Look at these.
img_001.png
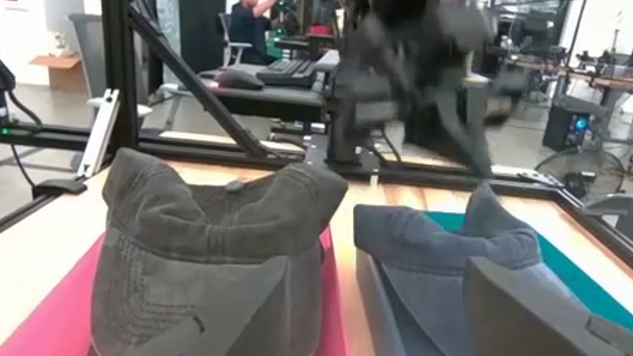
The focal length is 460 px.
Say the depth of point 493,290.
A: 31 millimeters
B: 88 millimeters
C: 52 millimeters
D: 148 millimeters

B

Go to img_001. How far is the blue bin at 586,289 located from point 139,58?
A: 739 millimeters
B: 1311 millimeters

A

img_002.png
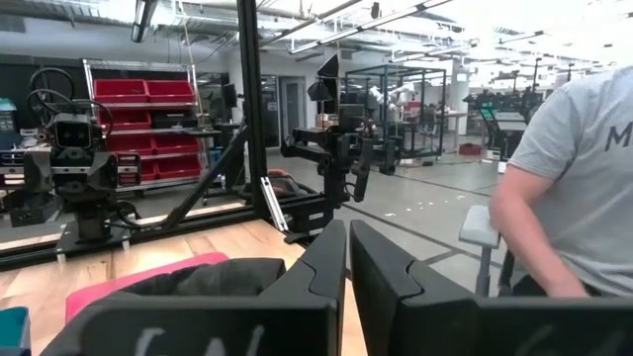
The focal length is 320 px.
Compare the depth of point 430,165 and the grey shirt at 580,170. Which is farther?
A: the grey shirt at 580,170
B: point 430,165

B

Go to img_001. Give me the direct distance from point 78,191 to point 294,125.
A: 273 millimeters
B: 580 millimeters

B

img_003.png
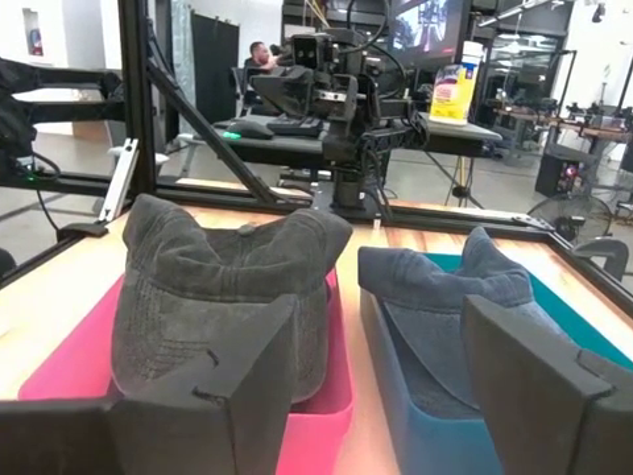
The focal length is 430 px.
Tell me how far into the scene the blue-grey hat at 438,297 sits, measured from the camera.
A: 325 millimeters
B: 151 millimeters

A

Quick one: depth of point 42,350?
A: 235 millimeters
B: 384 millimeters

B

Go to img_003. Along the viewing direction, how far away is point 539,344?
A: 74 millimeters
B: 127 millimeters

A

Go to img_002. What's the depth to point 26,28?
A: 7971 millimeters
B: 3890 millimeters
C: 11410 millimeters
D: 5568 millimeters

B

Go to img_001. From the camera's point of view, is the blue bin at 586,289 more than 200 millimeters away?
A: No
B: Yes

B

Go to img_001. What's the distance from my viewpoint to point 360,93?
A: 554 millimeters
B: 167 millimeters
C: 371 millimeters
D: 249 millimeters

C

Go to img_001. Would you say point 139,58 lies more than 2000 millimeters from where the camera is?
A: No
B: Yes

A

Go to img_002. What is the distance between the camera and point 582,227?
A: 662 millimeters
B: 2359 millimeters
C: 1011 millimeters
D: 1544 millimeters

A

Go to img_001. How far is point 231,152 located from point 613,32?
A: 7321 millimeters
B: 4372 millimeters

B

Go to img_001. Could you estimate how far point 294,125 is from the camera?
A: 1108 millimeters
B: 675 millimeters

A

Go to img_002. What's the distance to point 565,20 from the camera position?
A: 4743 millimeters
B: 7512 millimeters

A

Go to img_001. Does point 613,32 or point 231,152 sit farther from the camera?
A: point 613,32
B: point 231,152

A

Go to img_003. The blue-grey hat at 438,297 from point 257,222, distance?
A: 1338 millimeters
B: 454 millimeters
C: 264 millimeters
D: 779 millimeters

B

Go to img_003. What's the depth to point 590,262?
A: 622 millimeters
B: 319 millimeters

A

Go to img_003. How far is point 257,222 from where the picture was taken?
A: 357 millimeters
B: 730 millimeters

B

